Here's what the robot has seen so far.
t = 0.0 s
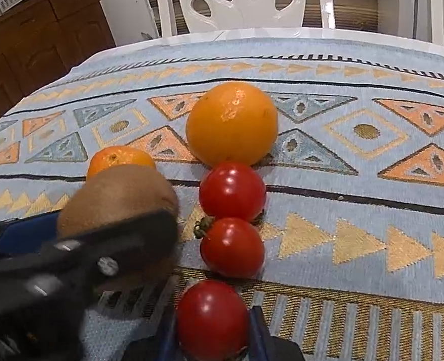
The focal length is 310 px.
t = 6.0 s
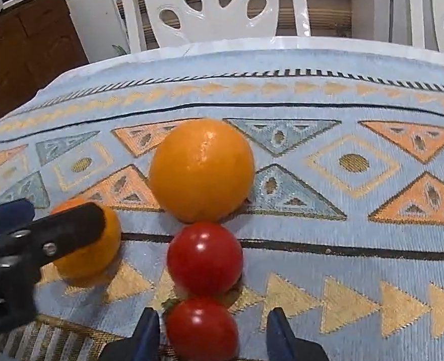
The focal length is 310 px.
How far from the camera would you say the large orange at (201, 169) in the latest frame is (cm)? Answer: 14.6
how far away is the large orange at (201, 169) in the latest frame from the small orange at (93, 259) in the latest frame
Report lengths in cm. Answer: 7.1
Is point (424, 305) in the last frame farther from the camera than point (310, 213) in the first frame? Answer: No
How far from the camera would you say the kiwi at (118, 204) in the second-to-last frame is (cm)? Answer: 11.6
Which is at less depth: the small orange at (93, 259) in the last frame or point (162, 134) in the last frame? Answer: small orange at (93, 259) in the last frame
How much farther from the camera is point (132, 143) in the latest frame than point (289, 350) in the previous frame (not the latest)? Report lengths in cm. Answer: 15.5
